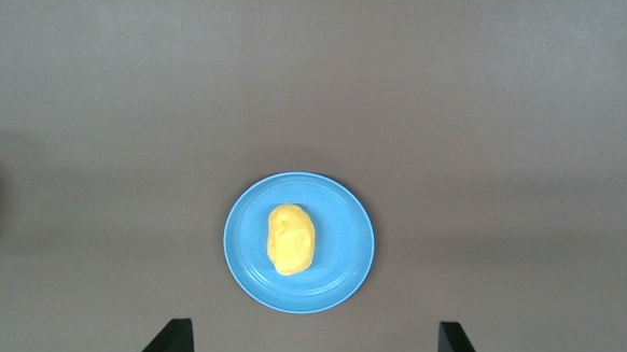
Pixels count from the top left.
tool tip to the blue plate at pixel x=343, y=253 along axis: 39.0 cm
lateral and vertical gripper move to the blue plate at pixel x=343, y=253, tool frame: 0.9 cm right / 8.6 cm down
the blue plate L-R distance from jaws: 0.9 cm right
